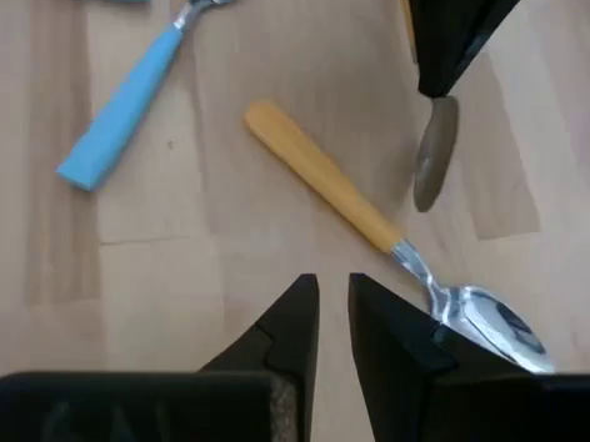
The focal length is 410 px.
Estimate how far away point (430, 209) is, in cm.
21.4
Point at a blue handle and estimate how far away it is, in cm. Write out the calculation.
Location: (91, 160)
Opposite edges: (112, 97), (140, 118)
Size in the image = sqrt((140 - 112)^2 + (118 - 97)^2) = 35 px
Real size: about 1.4 cm
Distance from the camera = focal length * real size / size in the image = 410 * 1.4 / 35 = 16.4 cm
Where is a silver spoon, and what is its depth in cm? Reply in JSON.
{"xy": [466, 306], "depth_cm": 19.0}
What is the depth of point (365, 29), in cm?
23.2
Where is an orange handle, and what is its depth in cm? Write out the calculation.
Location: (274, 129)
Opposite edges: (251, 106), (393, 247)
Size in the image = sqrt((393 - 251)^2 + (247 - 106)^2) = 200 px
Real size: about 9.5 cm
Distance from the camera = focal length * real size / size in the image = 410 * 9.5 / 200 = 19.5 cm
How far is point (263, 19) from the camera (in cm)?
21.3
